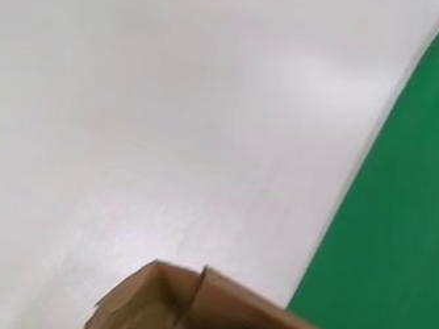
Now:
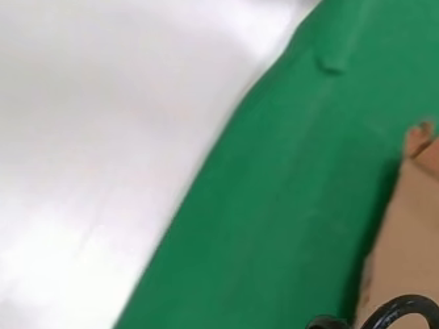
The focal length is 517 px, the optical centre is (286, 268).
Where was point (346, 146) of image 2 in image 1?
out of view
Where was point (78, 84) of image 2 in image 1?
[258, 12]
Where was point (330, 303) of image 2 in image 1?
out of view
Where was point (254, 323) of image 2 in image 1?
out of view
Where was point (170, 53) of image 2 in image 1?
out of view
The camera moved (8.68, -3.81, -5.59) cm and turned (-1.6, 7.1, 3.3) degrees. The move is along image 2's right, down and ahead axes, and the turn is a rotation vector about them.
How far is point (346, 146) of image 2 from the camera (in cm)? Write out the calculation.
Same point in image 1: out of view, so can't triangulate
Depth by eye ≈ 45.6 cm
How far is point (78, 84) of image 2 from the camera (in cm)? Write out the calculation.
Same point in image 1: (258, 12)
Lens distortion: small
With the camera's turn undone = (258, 12) rotated by (1.6, -7.1, -3.3) degrees = (176, -7)
Disparity in x = 176 - 78 = 98 px
Pixels from centre = 176 - 286 = -110 px
Depth = (focal length · move right - pixels from centre · move ahead) / disparity = (517 · 8.68 - (-110) · (-5.59)) / 98 = (4487.56 - 614.9) / 98 = 3872.66 / 98 = 39.5 cm
